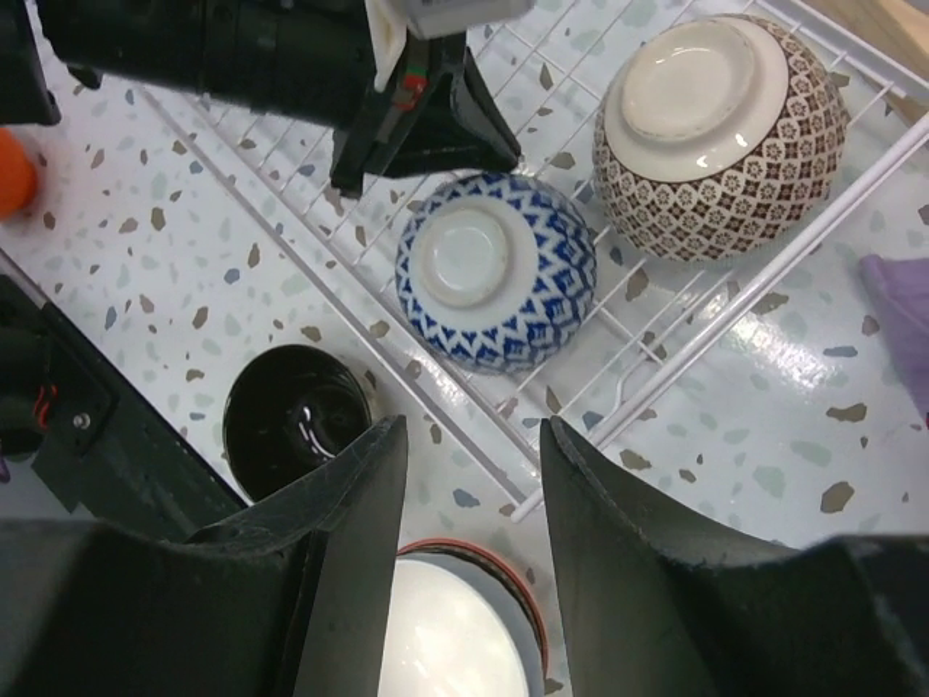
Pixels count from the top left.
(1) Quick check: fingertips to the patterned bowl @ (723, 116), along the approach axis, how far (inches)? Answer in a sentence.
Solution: Looking down the gripper's axis, the fingertips are behind the patterned bowl @ (723, 116) by 5.2 in.
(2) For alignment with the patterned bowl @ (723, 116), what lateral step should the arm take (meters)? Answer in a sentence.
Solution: I need to move sideways to line up with the patterned bowl @ (723, 116), and the move is 0.098 m to the right.
